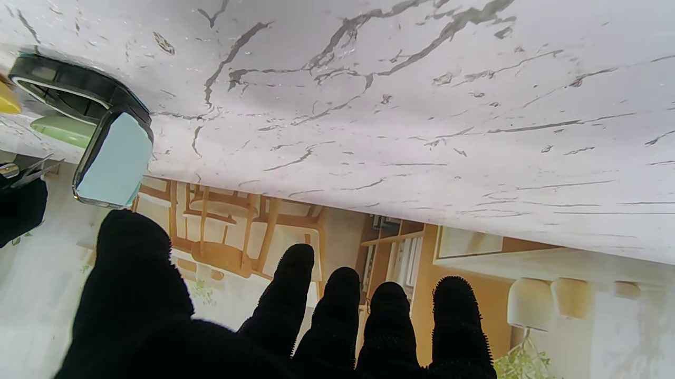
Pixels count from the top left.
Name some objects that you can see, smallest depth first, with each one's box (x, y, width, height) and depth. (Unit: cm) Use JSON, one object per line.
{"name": "green oval object", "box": [30, 116, 66, 32], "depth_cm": 27.3}
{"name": "white pendant lamp", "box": [551, 278, 39, 42], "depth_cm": 42.8}
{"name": "white pendant lamp", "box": [507, 278, 49, 54], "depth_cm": 44.3}
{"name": "wooden bookshelf", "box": [355, 214, 80, 137], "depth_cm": 52.1}
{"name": "wooden chair", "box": [253, 196, 73, 99], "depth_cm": 60.0}
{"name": "wooden chair", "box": [189, 185, 70, 32], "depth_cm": 64.5}
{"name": "wooden chair", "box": [190, 241, 63, 37], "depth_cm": 65.1}
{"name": "green plant", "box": [195, 280, 21, 25], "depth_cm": 67.5}
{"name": "wooden chair", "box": [182, 184, 55, 41], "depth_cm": 68.8}
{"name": "wooden chair", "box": [131, 177, 40, 35], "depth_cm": 73.3}

